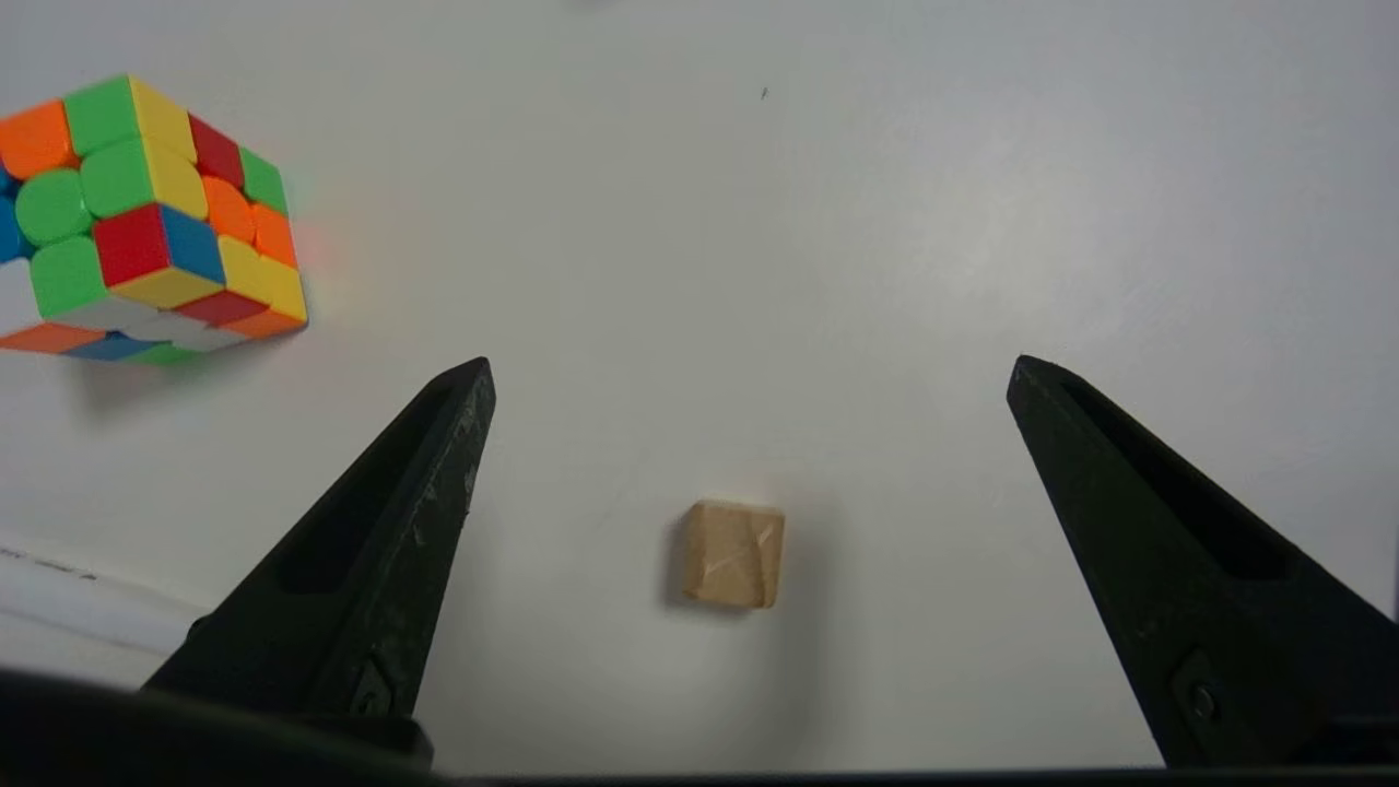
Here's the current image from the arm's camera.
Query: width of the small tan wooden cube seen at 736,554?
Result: Probably around 2.9cm.
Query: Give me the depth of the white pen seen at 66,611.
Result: Its depth is about 23.9cm.
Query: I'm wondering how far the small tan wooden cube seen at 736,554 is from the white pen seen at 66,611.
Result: Looks like 23.2cm.
